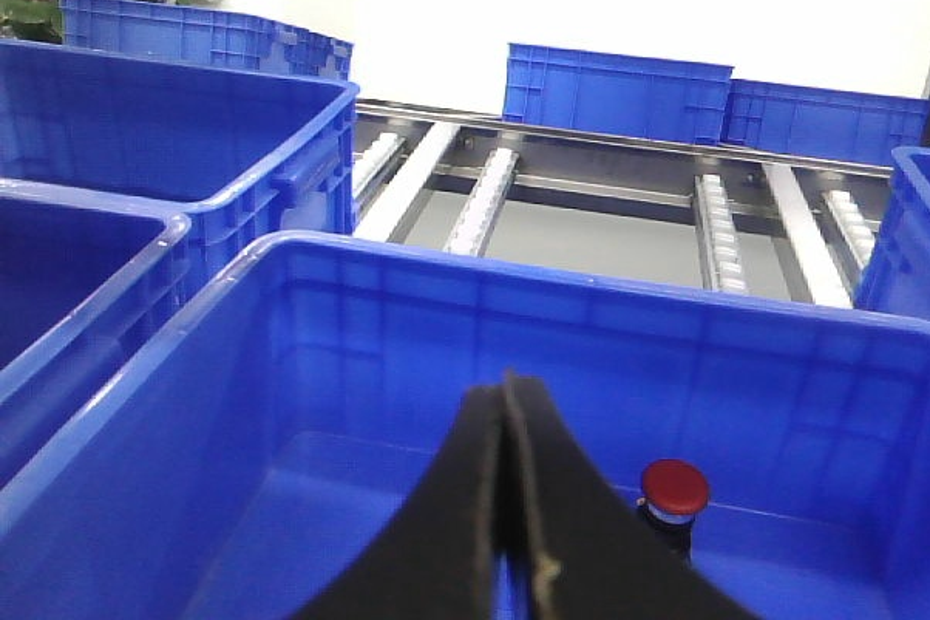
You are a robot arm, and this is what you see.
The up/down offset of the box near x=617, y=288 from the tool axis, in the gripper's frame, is 12 cm down.
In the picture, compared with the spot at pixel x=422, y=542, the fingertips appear higher.
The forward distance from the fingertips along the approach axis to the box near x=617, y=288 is 32 cm.
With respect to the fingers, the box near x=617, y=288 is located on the right.
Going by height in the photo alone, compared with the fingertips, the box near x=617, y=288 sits higher.
